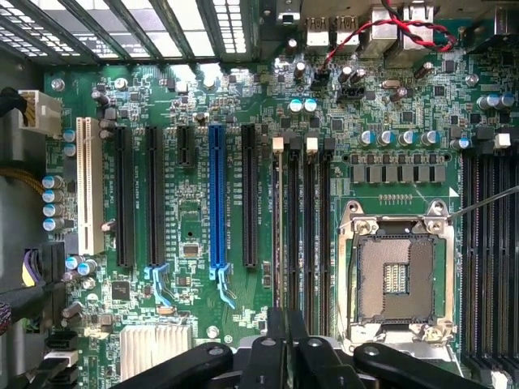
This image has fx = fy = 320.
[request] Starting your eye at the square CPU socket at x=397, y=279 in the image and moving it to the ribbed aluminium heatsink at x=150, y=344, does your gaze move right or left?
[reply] left
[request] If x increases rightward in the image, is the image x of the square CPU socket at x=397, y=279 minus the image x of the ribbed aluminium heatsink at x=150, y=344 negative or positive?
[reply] positive
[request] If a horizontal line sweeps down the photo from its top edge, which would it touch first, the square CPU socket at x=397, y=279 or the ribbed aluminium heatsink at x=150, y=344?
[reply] the square CPU socket
